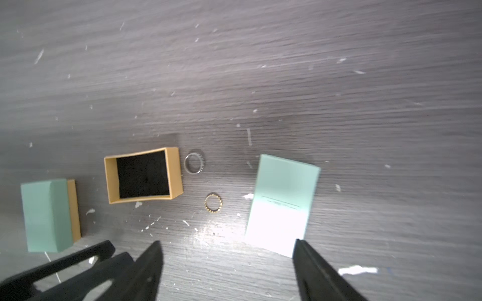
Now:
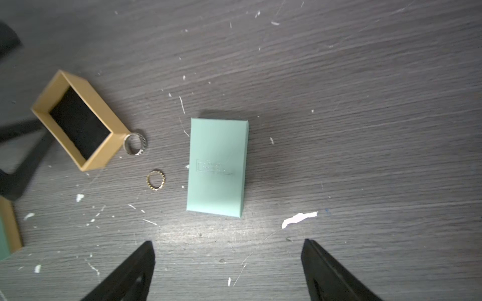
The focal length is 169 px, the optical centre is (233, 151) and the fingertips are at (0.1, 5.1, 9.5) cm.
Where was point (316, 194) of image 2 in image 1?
[378, 250]
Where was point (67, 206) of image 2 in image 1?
[125, 210]
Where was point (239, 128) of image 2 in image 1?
[309, 172]
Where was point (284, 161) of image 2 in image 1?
[348, 211]
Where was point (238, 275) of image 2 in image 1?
out of view
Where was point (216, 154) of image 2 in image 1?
[282, 194]
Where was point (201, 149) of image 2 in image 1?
[268, 186]
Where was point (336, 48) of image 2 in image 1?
[424, 106]
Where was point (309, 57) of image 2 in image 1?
[392, 111]
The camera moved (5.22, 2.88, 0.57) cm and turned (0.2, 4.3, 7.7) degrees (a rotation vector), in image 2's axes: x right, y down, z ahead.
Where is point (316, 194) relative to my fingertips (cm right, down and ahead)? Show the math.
In image 1: (378, 250)
Lens distortion: small
With the camera's turn undone = (378, 250) rotated by (-0.2, -4.3, -7.7) degrees = (368, 226)
Disparity in x = 368 - 316 = 52 px
Pixels from centre = 368 - 233 = 135 px
Depth = (focal length * move right - pixels from centre * move ahead) / disparity = (169 * 5.22 - 135 * 0.57) / 52 = (882.18 - 76.95) / 52 = 805.23 / 52 = 15.5 cm
Right of the camera ~ 7.6 cm
Down from the camera ~ 3.7 cm
From the fingertips = (right, down, depth) - fingertips = (7.6, 3.7, 15.5) - (0.1, 5.1, 9.5) = (7.5, -1.4, 6.0) cm
Is that point where the fingertips would close? no
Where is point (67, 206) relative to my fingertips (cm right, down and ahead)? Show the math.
In image 1: (125, 210)
Lens distortion: small
With the camera's turn undone = (125, 210) rotated by (-0.2, -4.3, -7.7) degrees = (116, 229)
Disparity in x = 116 - 67 = 49 px
Pixels from centre = 116 - 233 = -117 px
Depth = (focal length * move right - pixels from centre * move ahead) / disparity = (169 * 5.22 - (-117) * 0.57) / 49 = (882.18 - (-66.69)) / 49 = 948.87 / 49 = 19.4 cm
Right of the camera ~ -19.2 cm
Down from the camera ~ 5.9 cm
From the fingertips = (right, down, depth) - fingertips = (-19.2, 5.9, 19.4) - (0.1, 5.1, 9.5) = (-19.3, 0.8, 9.9) cm
Is that point where the fingertips would close? no
